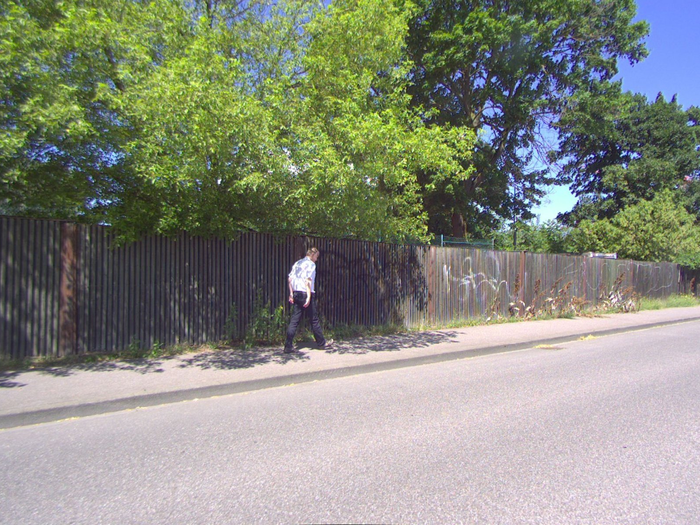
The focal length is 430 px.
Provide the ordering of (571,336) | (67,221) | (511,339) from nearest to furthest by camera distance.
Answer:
(67,221) → (511,339) → (571,336)

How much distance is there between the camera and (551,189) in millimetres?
20031

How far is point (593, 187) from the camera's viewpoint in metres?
33.8

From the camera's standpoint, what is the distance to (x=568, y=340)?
9.94 metres

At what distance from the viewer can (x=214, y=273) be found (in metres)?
7.95

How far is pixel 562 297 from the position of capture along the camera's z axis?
15.2 meters

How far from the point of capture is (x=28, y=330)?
6316 mm

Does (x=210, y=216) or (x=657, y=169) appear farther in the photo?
(x=657, y=169)

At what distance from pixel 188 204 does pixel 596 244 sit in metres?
29.9

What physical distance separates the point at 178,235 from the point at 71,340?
228cm

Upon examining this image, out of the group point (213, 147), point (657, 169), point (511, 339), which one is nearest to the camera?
point (213, 147)

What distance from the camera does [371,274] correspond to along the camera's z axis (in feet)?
33.3

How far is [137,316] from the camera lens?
7184mm

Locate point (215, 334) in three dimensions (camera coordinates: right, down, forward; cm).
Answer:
(-250, 128, 795)

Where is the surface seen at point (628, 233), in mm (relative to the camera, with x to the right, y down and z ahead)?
(17449, -1757, 27066)

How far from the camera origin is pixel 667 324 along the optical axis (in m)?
12.9

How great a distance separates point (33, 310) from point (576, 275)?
1612 centimetres

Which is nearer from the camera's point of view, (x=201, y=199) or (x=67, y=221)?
(x=67, y=221)

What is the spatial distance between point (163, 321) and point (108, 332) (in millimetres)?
838

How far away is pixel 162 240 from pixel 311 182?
2.87 meters

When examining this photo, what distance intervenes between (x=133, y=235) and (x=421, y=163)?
4.83 metres

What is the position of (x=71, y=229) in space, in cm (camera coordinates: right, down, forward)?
(-430, -48, 664)

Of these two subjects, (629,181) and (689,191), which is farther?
(629,181)
